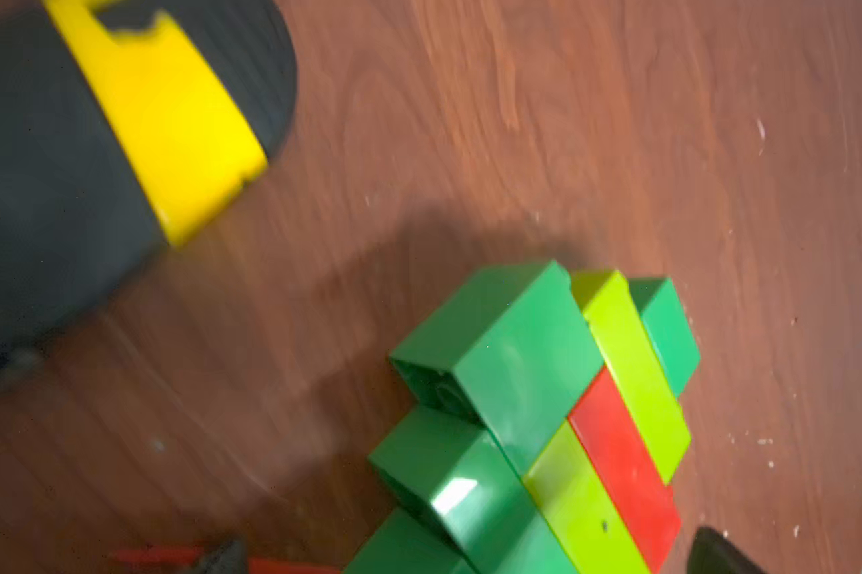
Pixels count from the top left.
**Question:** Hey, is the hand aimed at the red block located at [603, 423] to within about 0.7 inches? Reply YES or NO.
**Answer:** NO.

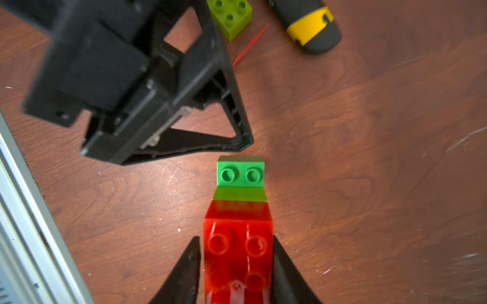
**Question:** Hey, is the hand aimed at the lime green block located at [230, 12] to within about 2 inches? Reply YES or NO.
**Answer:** NO.

